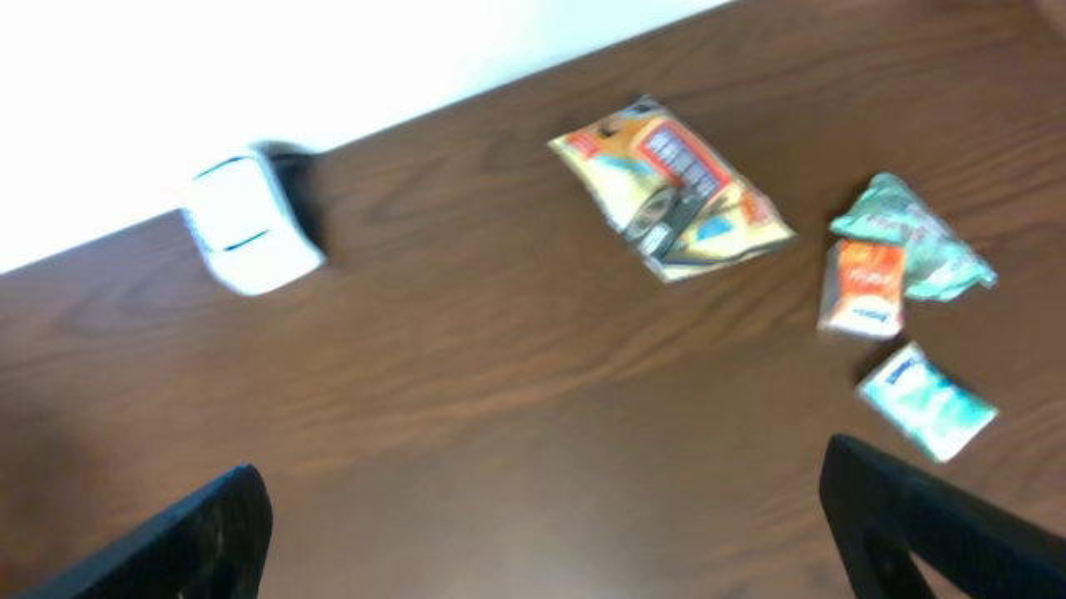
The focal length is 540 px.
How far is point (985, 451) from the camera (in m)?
0.412
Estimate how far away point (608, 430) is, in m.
0.476
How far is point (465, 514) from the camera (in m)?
0.479
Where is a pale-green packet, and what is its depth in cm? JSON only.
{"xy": [890, 217], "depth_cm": 44.1}
